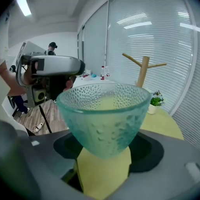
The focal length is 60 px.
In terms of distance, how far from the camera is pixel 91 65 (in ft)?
4.607

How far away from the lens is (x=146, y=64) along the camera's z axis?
12.4 cm

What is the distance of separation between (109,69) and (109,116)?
1.049m

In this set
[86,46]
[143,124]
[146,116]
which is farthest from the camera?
[86,46]

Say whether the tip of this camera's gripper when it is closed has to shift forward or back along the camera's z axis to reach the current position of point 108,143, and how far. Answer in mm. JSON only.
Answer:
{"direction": "back", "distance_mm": 52}

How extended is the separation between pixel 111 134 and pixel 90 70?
163.2cm

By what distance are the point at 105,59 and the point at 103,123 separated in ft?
3.649

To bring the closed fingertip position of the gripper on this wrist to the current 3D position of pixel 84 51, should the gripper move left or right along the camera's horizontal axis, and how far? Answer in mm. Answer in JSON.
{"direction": "left", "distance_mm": 525}

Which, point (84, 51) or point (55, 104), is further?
point (55, 104)

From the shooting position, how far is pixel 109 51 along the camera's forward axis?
77.9 centimetres

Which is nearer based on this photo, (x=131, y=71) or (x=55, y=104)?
(x=131, y=71)

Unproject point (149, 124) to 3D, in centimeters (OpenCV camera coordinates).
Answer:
(31.9, 16.6, 28.9)

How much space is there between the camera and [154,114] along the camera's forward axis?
35.2 cm

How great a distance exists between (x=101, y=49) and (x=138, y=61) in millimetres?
782

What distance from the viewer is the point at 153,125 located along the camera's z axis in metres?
0.277

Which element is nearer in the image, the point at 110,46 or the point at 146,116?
the point at 146,116

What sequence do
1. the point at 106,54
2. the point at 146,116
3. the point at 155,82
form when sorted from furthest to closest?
the point at 106,54 → the point at 155,82 → the point at 146,116

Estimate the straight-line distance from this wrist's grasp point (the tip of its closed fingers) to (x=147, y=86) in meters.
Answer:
0.675

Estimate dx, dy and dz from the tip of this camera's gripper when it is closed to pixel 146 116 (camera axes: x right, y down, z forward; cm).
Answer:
(33.2, 7.7, 23.8)

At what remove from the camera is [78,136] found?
0.062m

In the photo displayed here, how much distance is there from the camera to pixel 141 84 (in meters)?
0.160

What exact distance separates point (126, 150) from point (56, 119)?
1.596 metres

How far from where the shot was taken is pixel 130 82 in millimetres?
689

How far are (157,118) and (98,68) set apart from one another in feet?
4.121

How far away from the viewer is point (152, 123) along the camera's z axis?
28.9 centimetres

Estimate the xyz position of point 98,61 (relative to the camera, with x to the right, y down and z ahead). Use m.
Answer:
(-0.044, -0.785, 1.096)

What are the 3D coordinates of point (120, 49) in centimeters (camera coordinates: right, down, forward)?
(25.2, -69.1, 61.4)
